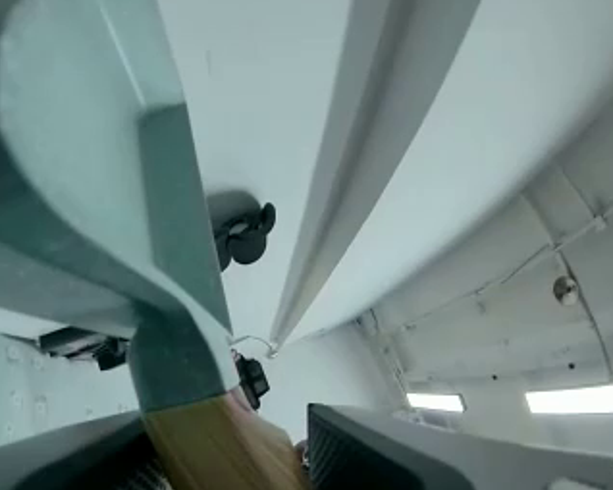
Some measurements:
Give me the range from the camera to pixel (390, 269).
218cm
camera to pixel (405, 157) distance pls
78cm
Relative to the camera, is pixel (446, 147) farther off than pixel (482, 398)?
No
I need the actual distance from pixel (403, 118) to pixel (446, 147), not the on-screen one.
21cm
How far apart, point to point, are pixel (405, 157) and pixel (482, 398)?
350cm
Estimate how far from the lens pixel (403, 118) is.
71cm
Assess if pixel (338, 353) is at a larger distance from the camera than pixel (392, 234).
Yes
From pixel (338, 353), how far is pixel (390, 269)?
288cm
